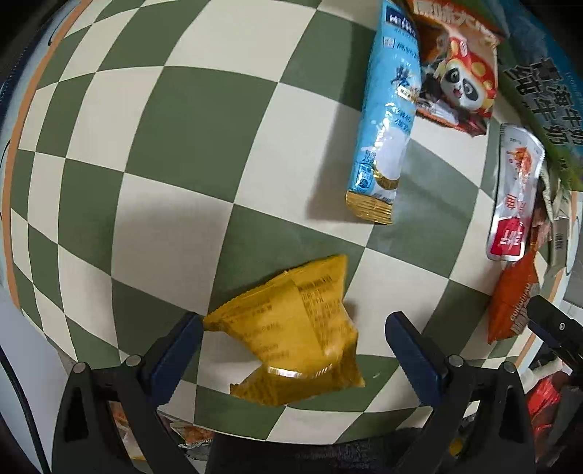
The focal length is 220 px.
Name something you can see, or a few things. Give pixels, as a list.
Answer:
- silver-and-red pouch [514, 193]
- blue-green carton [539, 84]
- orange panda packet [459, 73]

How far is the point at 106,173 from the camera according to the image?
0.346 feet

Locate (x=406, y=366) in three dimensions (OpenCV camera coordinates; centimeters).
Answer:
(4.8, 5.1, 7.7)

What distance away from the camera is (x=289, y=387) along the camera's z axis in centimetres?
9.7

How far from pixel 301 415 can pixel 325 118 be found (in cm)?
23.2

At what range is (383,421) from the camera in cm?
17.9

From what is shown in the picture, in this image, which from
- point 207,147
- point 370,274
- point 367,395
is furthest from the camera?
point 367,395

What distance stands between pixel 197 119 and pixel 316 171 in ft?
0.248

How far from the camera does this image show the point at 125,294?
126mm

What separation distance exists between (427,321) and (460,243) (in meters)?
0.065

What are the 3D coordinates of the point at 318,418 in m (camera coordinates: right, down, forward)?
(0.024, 0.162, 0.165)

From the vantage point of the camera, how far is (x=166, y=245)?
0.121 m

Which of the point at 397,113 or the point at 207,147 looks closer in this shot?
the point at 397,113

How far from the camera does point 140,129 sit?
10.2 cm

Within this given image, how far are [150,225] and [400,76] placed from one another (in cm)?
16.5

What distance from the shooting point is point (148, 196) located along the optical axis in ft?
0.367

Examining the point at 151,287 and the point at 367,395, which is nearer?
the point at 151,287

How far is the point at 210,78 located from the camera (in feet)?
0.320
